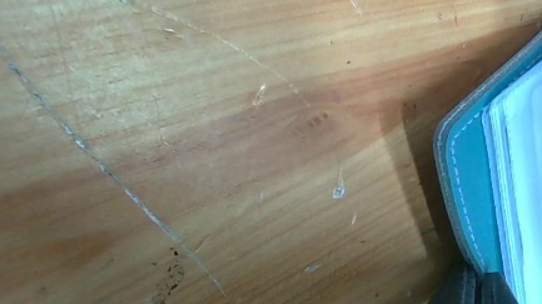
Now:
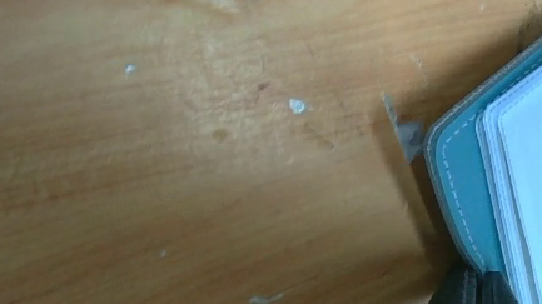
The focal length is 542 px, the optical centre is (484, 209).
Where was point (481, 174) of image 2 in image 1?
moved
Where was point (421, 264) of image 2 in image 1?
moved
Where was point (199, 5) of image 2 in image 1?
out of view
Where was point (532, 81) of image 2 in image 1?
out of view
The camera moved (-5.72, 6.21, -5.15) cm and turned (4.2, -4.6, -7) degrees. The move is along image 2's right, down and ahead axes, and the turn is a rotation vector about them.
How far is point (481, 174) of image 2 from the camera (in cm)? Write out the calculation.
Same point in image 1: it moved, so can't triangulate
Estimated depth ≈ 13.1 cm
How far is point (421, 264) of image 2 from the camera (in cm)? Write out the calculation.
Same point in image 1: it moved, so can't triangulate
Estimated depth ≈ 14.1 cm
